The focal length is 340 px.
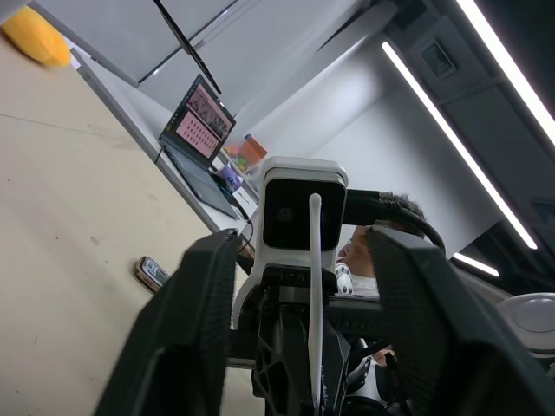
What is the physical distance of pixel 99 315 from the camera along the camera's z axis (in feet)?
0.831

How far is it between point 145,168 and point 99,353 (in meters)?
0.439

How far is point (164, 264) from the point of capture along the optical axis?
407 mm

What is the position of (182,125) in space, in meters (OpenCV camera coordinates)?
(-0.284, -0.251, 1.032)

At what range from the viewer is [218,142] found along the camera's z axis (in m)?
1.255

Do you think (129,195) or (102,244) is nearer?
(102,244)

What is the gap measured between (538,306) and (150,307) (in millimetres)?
369

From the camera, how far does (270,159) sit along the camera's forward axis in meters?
0.183

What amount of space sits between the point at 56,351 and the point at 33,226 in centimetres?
10.7

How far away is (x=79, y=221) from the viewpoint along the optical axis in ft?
1.035

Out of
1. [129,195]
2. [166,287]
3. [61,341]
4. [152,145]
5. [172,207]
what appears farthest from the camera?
[152,145]

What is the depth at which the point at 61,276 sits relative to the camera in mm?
247

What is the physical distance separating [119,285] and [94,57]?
51.42 inches

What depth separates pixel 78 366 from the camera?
0.207 meters

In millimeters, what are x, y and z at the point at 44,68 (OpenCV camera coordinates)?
(-356, -215, 519)

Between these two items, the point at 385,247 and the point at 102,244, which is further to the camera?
the point at 102,244

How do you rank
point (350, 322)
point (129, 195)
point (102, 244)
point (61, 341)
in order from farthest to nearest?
1. point (129, 195)
2. point (102, 244)
3. point (61, 341)
4. point (350, 322)

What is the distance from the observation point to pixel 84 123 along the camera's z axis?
50.4 cm

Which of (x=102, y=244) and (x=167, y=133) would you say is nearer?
(x=102, y=244)

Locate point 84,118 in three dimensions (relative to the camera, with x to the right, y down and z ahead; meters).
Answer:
(-0.294, -0.138, 0.519)

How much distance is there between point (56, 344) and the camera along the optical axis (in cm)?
20.5

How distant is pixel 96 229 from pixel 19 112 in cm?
15.9

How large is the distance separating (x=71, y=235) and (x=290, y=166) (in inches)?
8.69
